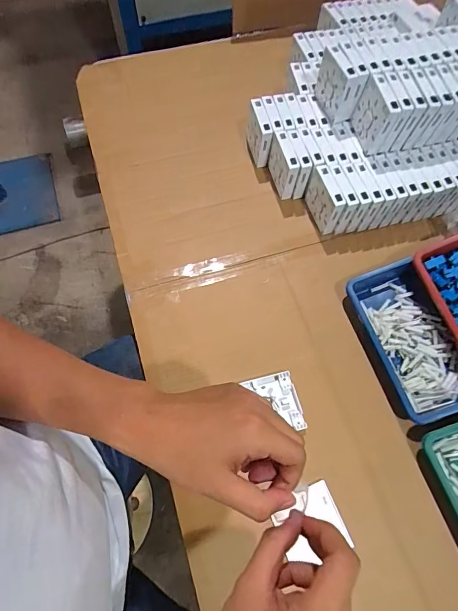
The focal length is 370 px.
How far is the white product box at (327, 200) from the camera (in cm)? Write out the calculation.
Edge pixels: (326, 165), (322, 235)
True size ≈ 12.3 cm
Size in the image = sqrt((326 - 322)^2 + (235 - 165)^2) = 70 px
Distance from the camera = focal length * true size / size in the image = 370 * 12.3 / 70 = 65.0 cm
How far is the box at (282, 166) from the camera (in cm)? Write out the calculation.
Edge pixels: (273, 135), (292, 196)
True size ≈ 11.7 cm
Size in the image = sqrt((292 - 273)^2 + (196 - 135)^2) = 64 px
Distance from the camera = focal length * true size / size in the image = 370 * 11.7 / 64 = 67.6 cm
